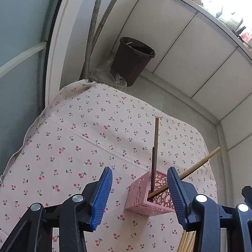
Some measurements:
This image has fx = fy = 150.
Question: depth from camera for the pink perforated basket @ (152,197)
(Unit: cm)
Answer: 27.6 centimeters

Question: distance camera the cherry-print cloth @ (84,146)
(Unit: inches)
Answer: 13.6 inches

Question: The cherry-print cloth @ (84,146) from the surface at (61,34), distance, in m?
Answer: 0.268 meters

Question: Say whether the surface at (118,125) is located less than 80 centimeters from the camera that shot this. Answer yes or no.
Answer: yes

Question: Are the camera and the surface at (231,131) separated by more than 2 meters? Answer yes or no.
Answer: no

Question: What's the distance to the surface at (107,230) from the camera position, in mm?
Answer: 244 millimeters

